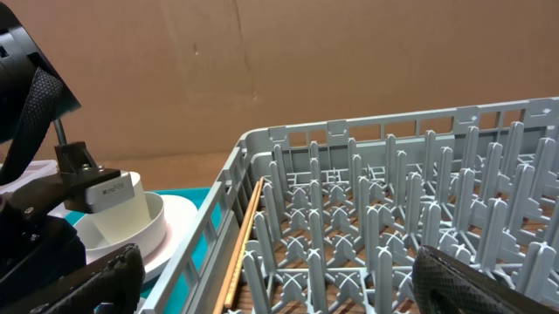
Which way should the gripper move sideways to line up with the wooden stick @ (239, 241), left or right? left
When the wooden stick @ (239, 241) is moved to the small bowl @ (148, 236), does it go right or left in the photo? left
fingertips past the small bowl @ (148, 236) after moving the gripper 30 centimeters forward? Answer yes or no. yes
